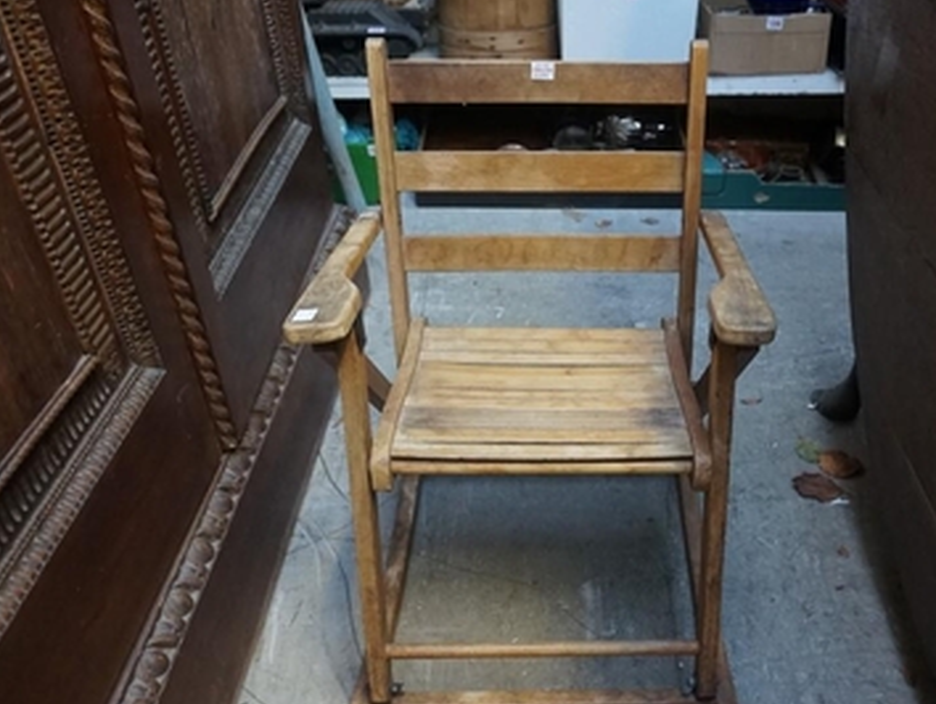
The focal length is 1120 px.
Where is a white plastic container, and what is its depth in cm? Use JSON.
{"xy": [627, 22], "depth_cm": 260.6}
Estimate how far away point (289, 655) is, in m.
1.522
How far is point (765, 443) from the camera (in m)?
1.919
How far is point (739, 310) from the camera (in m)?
1.205
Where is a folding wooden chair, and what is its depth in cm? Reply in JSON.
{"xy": [535, 374], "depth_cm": 146.2}
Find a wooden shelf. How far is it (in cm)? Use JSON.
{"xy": [715, 86], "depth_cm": 274.3}
